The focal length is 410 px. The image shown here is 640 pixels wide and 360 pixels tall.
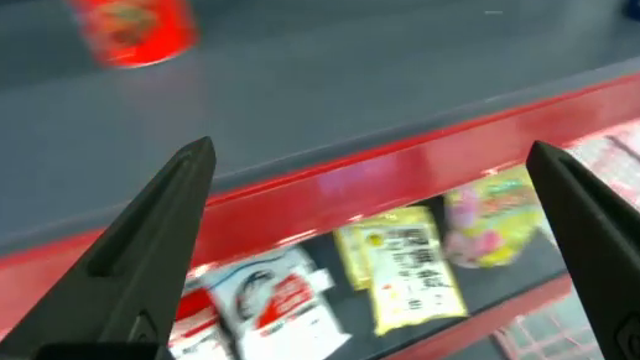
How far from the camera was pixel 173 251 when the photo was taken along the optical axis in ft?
0.33

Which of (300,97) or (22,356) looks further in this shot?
(300,97)

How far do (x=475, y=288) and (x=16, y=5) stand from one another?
2.167 ft

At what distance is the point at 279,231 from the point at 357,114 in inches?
3.35

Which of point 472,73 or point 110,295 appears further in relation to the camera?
point 472,73

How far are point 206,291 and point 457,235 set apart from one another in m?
0.37

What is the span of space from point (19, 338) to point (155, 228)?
0.03 m

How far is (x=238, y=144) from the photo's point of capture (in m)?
0.24

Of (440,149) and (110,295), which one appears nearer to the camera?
(110,295)

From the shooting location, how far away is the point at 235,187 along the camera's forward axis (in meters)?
0.21

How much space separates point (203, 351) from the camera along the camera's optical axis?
0.54 metres

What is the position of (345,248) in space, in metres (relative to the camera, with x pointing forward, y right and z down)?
(0.660, 0.043, 0.111)

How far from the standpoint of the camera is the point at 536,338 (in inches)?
38.42

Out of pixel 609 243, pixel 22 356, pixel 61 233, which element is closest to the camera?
pixel 22 356

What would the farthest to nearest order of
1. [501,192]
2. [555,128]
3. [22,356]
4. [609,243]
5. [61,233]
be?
[501,192], [555,128], [61,233], [609,243], [22,356]

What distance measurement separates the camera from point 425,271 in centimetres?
61.5

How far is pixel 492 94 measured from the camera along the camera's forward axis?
0.832ft

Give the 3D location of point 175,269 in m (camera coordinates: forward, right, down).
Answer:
(0.101, -0.035, 0.022)

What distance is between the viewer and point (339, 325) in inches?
23.23

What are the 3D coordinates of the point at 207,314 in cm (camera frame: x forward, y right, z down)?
(56.0, -15.1, 18.2)

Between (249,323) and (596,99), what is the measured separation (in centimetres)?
47.8

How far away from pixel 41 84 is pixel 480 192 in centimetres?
49.5

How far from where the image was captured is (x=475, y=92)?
0.839ft
